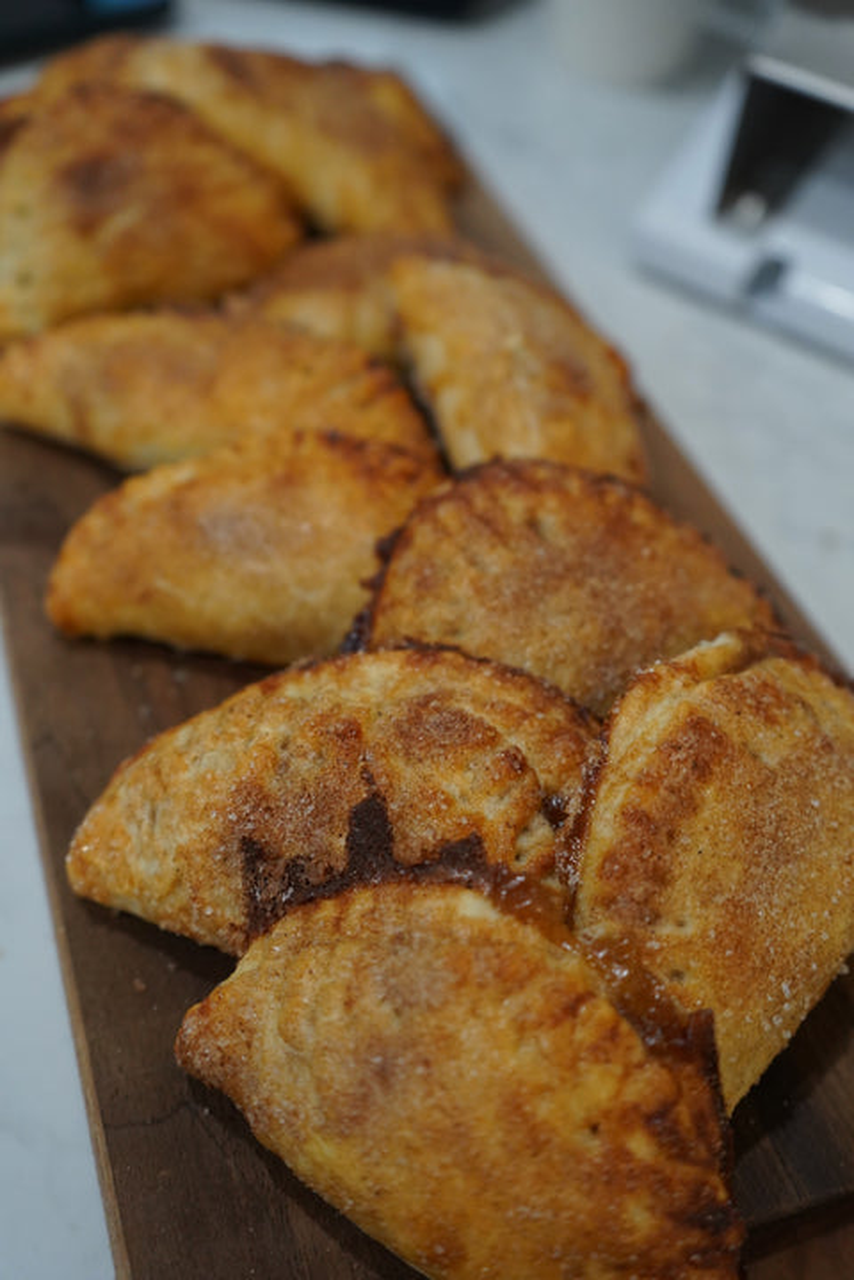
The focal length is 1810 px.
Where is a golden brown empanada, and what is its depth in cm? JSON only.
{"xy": [335, 792], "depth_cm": 41.5}
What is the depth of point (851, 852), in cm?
41.9
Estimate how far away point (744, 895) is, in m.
0.402
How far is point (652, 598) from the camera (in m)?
0.468
